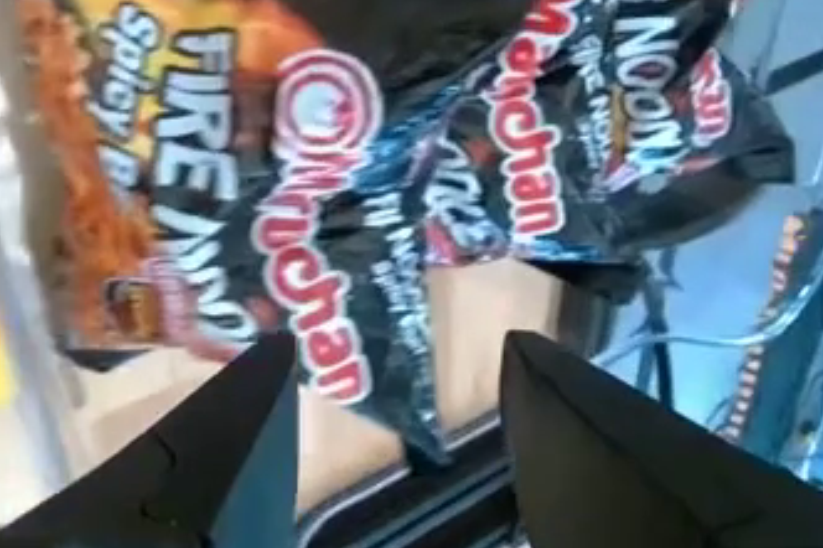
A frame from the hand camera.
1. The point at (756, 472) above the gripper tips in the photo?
no
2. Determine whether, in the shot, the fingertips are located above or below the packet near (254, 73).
below
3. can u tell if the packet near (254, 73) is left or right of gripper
left
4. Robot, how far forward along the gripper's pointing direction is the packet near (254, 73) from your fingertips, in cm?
6.1
